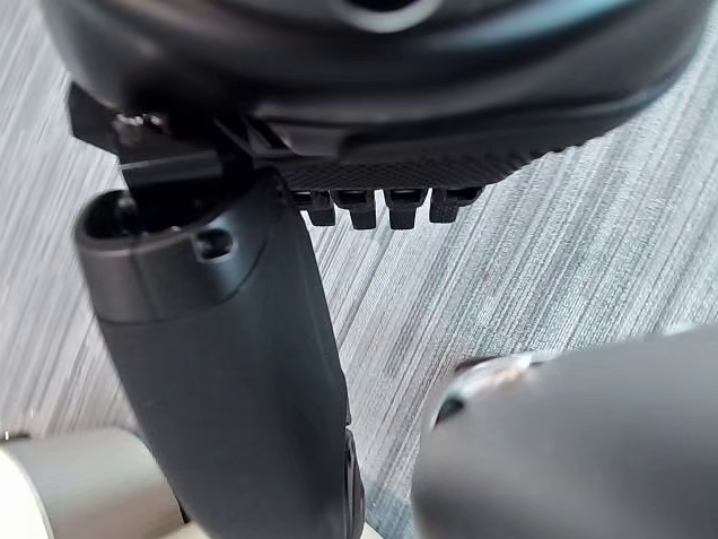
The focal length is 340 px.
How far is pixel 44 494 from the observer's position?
58.5cm

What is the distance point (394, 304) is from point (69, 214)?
4.206 feet

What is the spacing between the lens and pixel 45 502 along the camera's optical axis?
0.578m

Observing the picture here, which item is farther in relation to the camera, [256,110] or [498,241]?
[498,241]

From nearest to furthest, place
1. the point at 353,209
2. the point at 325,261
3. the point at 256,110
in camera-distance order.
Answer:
the point at 256,110 < the point at 353,209 < the point at 325,261

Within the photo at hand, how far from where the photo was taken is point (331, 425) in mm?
70

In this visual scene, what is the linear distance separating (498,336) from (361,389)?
276 millimetres

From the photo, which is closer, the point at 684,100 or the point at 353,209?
the point at 353,209

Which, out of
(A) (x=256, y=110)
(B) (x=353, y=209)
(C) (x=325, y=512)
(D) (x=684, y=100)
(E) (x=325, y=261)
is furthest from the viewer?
(E) (x=325, y=261)

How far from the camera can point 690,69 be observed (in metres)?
0.501

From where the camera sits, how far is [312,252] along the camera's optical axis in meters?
0.074

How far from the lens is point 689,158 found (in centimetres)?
48.4

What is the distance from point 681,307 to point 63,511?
1042 mm

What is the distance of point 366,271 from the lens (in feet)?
2.309

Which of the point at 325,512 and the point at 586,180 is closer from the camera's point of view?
the point at 325,512

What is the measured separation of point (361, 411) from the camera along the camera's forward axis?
25.66 inches

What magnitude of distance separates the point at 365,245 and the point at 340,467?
2.132 feet

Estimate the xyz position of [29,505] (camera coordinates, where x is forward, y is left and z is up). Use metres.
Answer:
(0.590, 0.592, -0.424)

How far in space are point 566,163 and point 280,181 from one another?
636 mm

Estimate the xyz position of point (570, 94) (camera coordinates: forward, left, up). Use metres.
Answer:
(0.043, -0.027, 0.022)

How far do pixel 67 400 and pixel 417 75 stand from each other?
1478mm

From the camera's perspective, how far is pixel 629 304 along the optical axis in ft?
1.598

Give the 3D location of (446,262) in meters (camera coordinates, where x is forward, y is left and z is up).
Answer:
(0.626, -0.162, 0.012)
